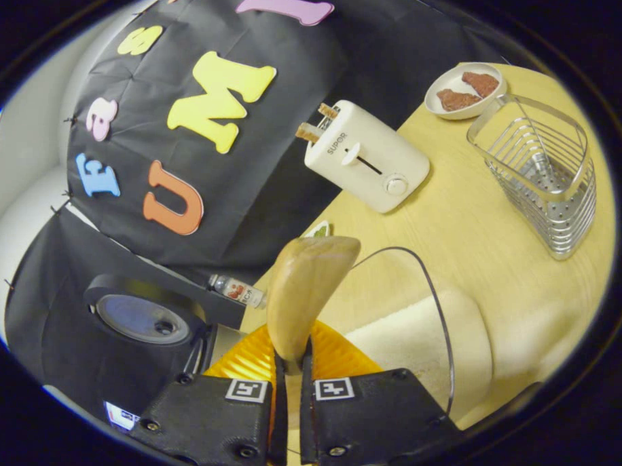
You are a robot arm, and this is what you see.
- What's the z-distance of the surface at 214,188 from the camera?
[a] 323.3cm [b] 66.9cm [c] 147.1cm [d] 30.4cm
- b
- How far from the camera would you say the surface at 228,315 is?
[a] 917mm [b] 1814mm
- a
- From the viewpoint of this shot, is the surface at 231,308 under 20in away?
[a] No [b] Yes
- a
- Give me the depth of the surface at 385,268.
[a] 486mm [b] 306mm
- b
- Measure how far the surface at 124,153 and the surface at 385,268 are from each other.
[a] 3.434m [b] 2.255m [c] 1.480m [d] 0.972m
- d
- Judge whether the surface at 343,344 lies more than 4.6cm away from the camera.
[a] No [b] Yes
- b
